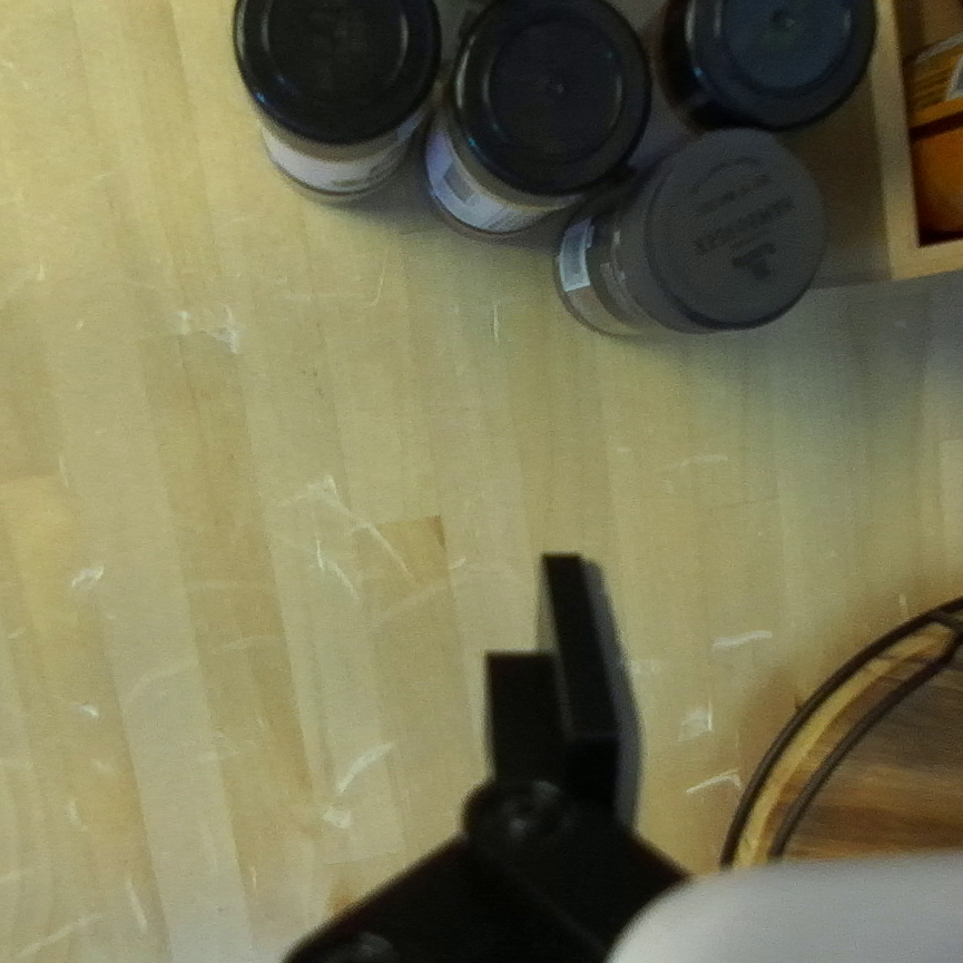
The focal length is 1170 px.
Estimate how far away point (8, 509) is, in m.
0.365
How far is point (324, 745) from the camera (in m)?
0.391
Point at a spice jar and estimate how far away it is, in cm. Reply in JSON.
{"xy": [540, 118], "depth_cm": 25.6}
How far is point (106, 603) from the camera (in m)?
0.374
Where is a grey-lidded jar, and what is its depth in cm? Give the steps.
Location: (689, 252)
Endpoints: (648, 174), (743, 329)
Size in the image = sqrt((743 - 648)^2 + (329 - 174)^2) = 182 px
Real size ≈ 4.0 cm
Depth = focal length * real size / size in the image = 1170 * 4.0 / 182 = 25.7 cm
